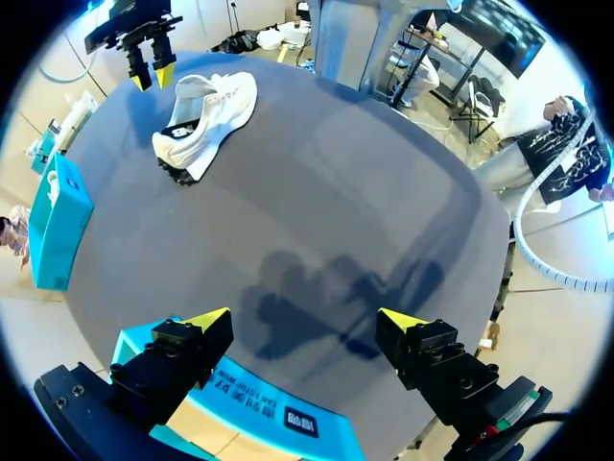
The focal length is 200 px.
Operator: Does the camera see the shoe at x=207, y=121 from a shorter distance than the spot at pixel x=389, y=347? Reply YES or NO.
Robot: NO
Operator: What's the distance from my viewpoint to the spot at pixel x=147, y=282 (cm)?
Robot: approximately 29.2 cm
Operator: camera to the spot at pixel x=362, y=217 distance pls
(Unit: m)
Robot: approximately 0.340 m
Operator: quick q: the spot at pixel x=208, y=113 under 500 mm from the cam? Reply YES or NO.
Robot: YES
